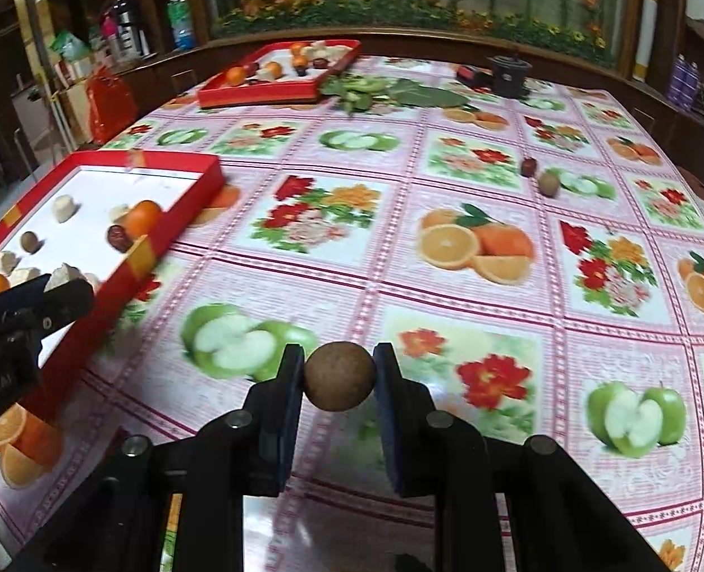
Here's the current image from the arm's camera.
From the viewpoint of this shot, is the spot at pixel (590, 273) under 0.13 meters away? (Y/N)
N.
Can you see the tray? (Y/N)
Y.
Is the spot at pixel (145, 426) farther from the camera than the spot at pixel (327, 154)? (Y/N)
N.
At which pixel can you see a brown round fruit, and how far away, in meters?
(340, 375), 0.101 meters
